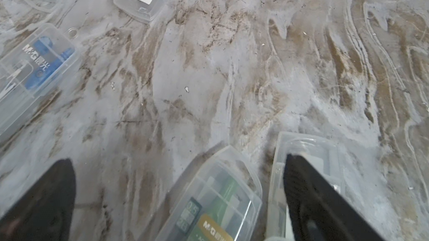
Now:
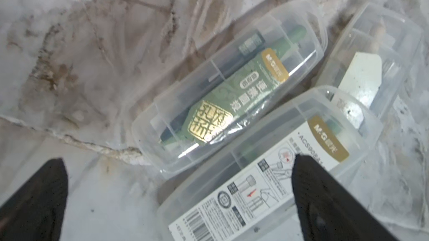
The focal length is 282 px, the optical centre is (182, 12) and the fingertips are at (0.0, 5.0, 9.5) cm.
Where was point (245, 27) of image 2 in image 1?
[178, 197]
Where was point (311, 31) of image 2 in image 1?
[242, 182]
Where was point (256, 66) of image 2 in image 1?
out of view
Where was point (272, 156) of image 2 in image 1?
out of view
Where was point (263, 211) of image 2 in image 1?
out of view
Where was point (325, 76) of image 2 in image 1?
[270, 226]
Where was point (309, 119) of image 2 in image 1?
out of view
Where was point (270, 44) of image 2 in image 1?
[205, 209]
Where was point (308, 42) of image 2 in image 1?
[243, 194]
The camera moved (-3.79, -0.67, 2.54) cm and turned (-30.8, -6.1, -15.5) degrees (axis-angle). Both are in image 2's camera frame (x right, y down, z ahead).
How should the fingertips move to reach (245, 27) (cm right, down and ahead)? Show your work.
Same point in image 1: (178, 197)
Lens distortion: small
With the camera's turn undone = (178, 197) rotated by (30.8, 6.1, 15.5) degrees = (184, 23)
Disparity in x = 184 - 245 = -61 px
Pixels from centre = 184 - 182 = 2 px
Depth = (focal length * move right - pixels from centre * move ahead) / disparity = (282 * (-3.79) - 2 * 2.54) / (-61) = (-1068.78 - 5.08) / (-61) = -1073.86 / (-61) = 17.6 cm
Right of the camera = (x - centre x) * depth / focal length = (245 - 182) * 17.6 / 282 = 3.9 cm
Down from the camera = (y - centre y) * depth / focal length = (27 - 12) * 17.6 / 282 = 0.9 cm
From the fingertips = (right, down, depth) - fingertips = (3.9, 0.9, 17.6) - (0.0, 5.0, 9.5) = (3.9, -4.1, 8.1) cm
If I closed now, would that point be between the fingertips? no
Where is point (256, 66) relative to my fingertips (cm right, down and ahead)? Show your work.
Same point in image 1: out of view, so can't triangulate
Depth by eye ~ 17.4 cm
Right of the camera ~ 4.6 cm
Down from the camera ~ 3.1 cm
From the fingertips = (right, down, depth) - fingertips = (4.6, 3.1, 17.4) - (0.0, 5.0, 9.5) = (4.6, -1.9, 7.9) cm
If I closed now, would that point be between the fingertips? no
